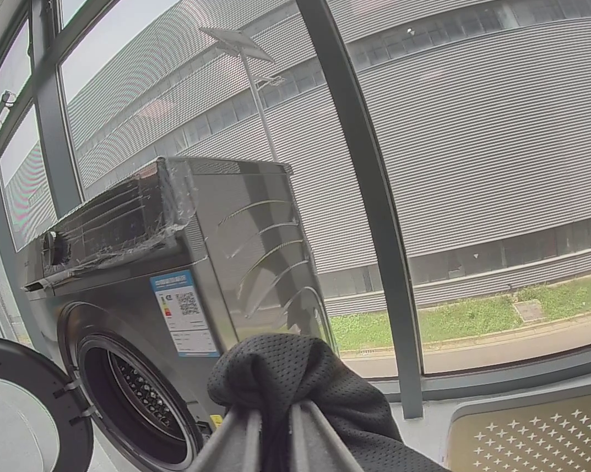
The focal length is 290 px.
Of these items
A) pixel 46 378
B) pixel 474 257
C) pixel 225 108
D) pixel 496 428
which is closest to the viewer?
pixel 496 428

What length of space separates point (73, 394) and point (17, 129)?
7.539 feet

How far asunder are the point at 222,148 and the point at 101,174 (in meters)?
0.772

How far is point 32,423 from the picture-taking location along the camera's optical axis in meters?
0.384

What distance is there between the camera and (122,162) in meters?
1.158

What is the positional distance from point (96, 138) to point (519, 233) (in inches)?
70.28

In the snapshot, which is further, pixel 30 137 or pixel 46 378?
pixel 30 137

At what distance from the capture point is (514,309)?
2.492ft

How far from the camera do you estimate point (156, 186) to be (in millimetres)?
285

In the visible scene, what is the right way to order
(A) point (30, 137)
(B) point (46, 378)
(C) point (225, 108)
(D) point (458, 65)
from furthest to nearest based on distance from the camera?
(A) point (30, 137) → (C) point (225, 108) → (D) point (458, 65) → (B) point (46, 378)

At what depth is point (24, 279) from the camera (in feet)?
1.534

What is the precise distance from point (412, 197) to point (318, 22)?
0.542m

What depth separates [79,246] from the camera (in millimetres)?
353

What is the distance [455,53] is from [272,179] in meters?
0.642

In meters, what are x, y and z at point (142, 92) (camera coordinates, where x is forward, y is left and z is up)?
(1.048, 0.641, 0.624)

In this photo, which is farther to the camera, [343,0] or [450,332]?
[450,332]

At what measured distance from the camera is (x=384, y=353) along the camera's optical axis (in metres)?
0.897

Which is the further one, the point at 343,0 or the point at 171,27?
the point at 171,27

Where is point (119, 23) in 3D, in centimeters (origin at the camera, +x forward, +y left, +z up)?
(103.9, 82.4, 104.6)

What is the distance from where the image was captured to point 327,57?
26.38 inches

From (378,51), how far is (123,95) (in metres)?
1.086

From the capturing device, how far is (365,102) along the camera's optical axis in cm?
71.5

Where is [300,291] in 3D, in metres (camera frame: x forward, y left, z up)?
(0.541, -0.010, -0.106)
